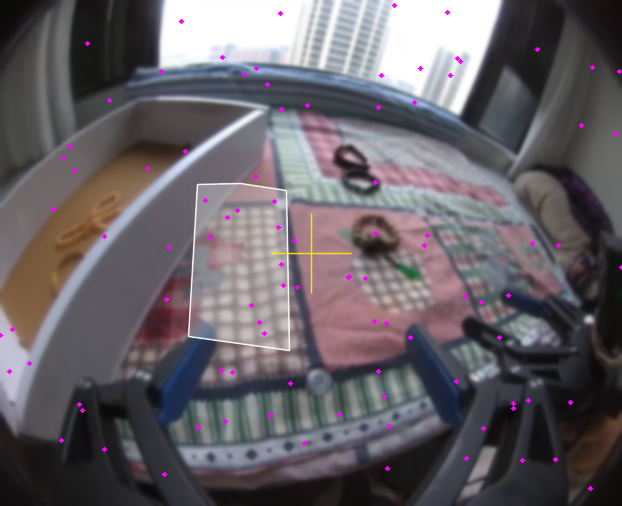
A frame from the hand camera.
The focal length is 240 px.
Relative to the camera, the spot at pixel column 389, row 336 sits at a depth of 22.5 cm.
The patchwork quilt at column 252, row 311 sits 22.1 cm from the camera.
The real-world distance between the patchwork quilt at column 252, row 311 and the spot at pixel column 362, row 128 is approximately 60.5 cm.
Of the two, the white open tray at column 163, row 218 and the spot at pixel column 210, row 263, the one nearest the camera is the white open tray at column 163, row 218.
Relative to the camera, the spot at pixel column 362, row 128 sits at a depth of 60.4 cm.
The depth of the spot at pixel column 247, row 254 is 26.4 cm.
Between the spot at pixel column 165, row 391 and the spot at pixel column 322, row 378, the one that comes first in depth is the spot at pixel column 165, row 391.
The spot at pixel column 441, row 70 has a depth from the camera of 64.9 cm.
